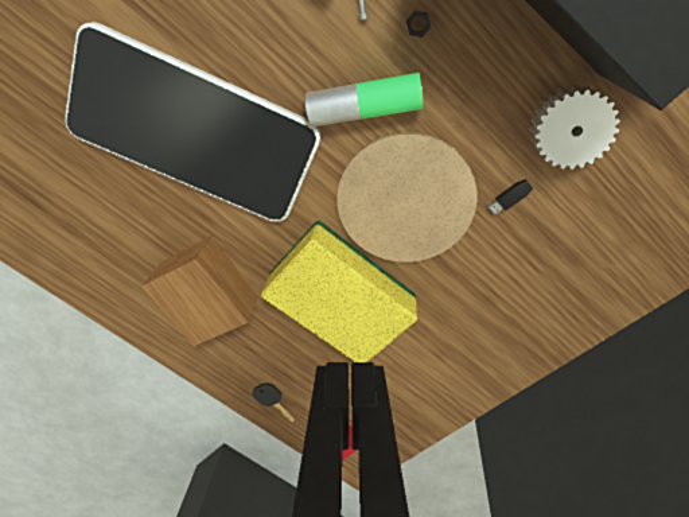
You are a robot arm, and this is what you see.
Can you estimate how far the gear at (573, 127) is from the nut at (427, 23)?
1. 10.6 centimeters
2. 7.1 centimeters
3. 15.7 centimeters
1
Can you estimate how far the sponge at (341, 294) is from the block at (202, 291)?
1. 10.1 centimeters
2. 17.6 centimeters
1
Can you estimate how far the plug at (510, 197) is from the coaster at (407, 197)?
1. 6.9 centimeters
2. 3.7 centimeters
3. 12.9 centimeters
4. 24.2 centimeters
1
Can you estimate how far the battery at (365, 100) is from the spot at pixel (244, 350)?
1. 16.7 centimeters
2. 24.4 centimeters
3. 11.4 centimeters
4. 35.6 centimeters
2
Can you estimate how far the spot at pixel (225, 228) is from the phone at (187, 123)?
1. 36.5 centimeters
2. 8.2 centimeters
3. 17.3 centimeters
2
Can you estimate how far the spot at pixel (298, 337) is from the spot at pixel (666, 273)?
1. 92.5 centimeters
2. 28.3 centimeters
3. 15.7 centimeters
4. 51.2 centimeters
2
